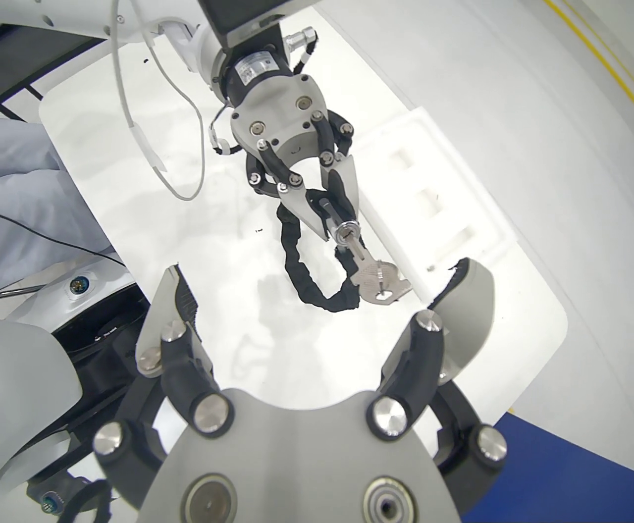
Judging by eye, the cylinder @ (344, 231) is 16 centimetres from the camera.
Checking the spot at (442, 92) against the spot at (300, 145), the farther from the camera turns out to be the spot at (442, 92).
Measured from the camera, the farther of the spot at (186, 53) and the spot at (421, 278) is the spot at (421, 278).
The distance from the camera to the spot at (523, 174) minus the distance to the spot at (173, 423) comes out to 59 centimetres.
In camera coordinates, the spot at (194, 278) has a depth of 38 centimetres.
